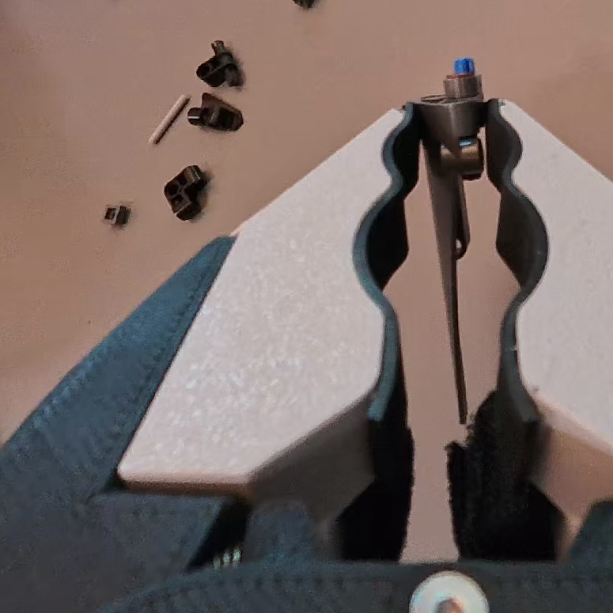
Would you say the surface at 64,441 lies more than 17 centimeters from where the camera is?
No.

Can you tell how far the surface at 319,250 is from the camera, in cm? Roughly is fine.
About 9 centimeters.

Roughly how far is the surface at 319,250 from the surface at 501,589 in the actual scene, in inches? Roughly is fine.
Roughly 2 inches in a straight line.

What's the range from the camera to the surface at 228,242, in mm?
Roughly 98 millimeters.

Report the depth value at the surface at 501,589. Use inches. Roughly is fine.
Roughly 2 inches.

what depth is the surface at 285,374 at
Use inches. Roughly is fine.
I'd estimate 3 inches.

